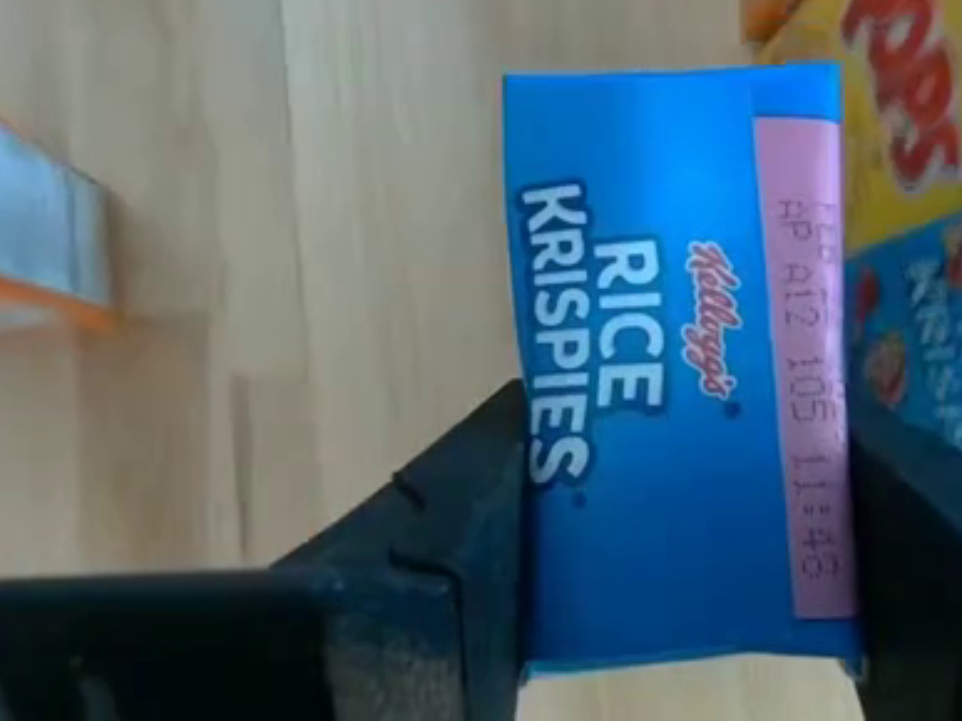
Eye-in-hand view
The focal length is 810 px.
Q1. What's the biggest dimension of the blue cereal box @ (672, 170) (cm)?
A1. ~6.3 cm

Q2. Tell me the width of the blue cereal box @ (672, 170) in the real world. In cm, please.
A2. ~3.4 cm

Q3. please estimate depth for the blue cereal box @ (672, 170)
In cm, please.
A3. ~9.1 cm

